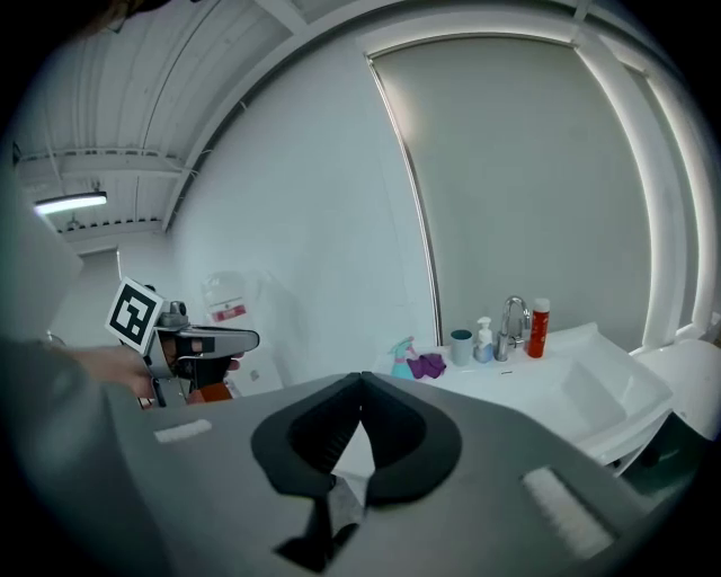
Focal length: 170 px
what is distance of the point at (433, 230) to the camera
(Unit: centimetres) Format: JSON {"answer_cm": 68.1}
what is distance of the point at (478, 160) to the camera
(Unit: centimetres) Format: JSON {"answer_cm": 53.8}
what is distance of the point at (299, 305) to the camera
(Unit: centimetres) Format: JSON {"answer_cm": 88.5}
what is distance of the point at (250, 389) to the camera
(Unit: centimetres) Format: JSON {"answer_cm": 78.5}
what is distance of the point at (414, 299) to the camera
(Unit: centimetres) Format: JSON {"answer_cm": 64.1}
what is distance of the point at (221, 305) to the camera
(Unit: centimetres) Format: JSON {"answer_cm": 76.5}
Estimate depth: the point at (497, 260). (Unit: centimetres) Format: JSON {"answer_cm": 60.4}
